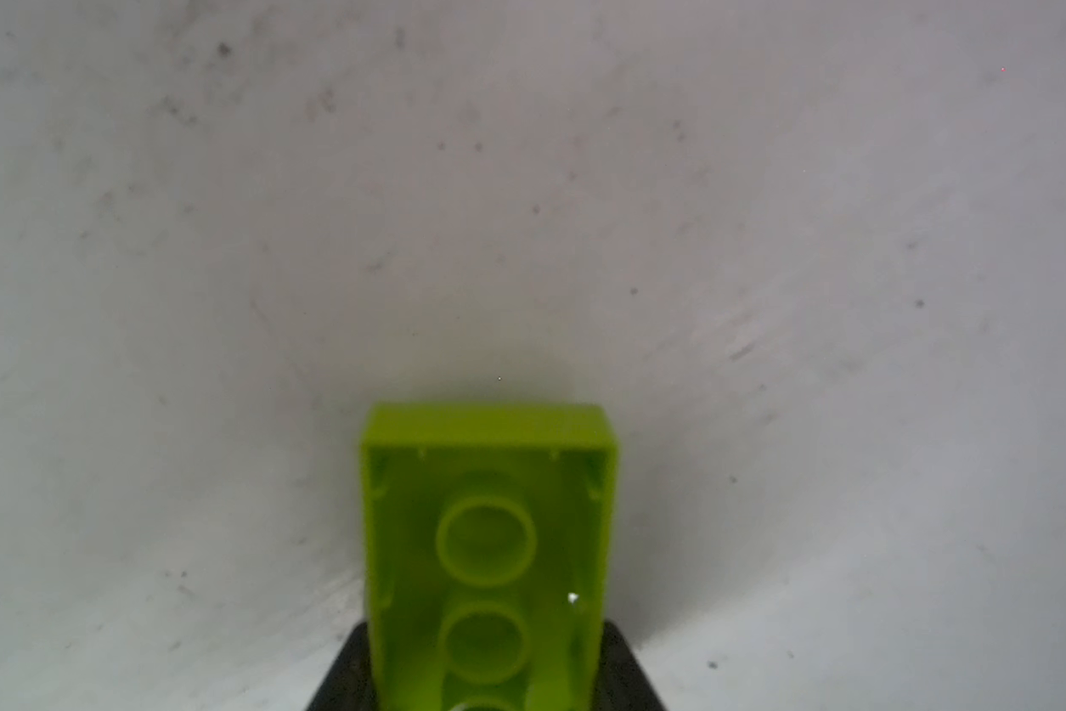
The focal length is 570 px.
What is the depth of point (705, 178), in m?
0.077
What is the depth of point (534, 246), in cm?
7.9
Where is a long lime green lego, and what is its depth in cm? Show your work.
Location: (497, 476)
Edges: (368, 612), (600, 614)
Size in the image = sqrt((600 - 368)^2 + (614 - 612)^2) = 232 px
Physical size ≈ 3.1 cm
Depth = focal length * physical size / size in the image = 570 * 3.1 / 232 = 7.6 cm
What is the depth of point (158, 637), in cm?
9.8
